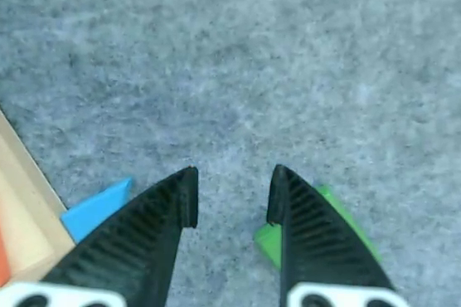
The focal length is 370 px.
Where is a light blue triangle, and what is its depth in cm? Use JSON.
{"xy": [87, 215], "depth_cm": 15.3}
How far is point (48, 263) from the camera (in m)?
0.16
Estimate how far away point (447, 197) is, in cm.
14.2
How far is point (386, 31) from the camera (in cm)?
13.5
